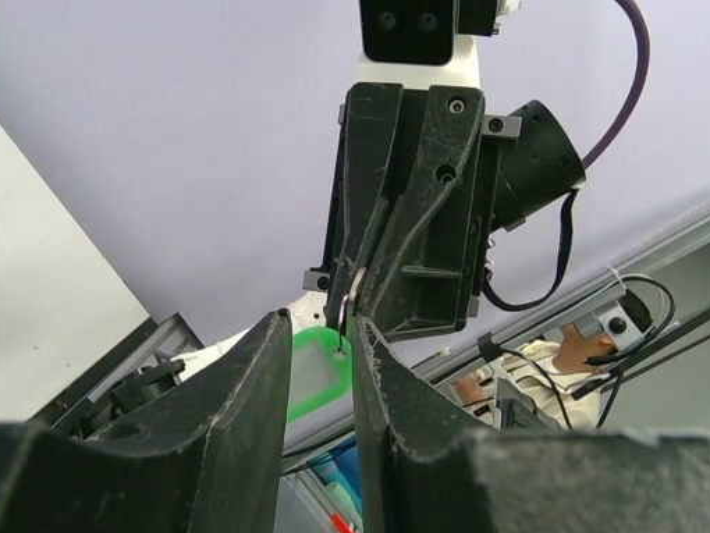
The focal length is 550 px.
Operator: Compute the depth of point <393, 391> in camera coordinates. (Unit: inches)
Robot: 3.6 in
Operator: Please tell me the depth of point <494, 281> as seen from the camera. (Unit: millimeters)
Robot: 787 mm
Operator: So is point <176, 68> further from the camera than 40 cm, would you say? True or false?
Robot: true
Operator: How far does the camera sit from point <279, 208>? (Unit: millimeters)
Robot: 790 mm
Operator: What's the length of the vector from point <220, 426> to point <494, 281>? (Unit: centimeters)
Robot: 74.5 cm
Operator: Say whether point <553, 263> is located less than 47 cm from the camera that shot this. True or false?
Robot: false
